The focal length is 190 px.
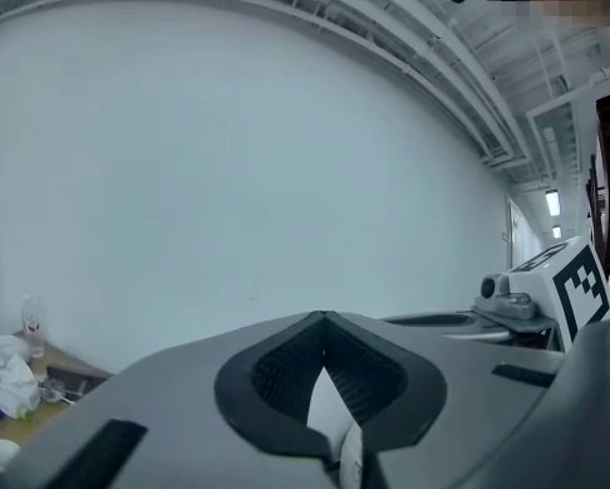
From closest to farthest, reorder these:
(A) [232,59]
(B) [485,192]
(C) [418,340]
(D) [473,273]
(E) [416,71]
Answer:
(C) [418,340] → (A) [232,59] → (E) [416,71] → (D) [473,273] → (B) [485,192]

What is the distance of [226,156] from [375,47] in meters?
1.152

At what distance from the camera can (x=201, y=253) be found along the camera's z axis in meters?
0.611

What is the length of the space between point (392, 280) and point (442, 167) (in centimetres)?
95.8

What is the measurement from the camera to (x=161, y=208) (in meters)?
0.562

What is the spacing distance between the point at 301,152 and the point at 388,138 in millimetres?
568

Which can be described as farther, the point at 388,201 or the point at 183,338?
the point at 388,201

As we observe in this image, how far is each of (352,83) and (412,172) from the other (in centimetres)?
64.8

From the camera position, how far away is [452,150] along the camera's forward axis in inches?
47.07

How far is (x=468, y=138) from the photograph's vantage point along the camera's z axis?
1.357 m

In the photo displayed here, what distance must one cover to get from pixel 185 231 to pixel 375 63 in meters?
1.544

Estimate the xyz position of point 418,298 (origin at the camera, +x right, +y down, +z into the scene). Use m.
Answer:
(0.628, 0.321, 0.958)

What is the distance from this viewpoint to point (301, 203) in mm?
733

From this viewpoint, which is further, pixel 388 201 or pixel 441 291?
pixel 441 291

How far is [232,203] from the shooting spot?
2.115 ft

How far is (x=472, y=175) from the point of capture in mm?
1319

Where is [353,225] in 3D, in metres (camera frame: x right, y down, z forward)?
(0.213, -0.081, 0.815)

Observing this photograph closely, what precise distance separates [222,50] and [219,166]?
62.6 centimetres

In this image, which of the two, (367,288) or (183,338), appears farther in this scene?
(367,288)

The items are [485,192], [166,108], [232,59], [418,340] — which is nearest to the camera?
[418,340]

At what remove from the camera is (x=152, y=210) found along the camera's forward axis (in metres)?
0.552

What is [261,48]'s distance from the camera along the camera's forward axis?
0.653 meters

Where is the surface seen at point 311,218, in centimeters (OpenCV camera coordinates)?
(2.7, -10.4, 74.7)
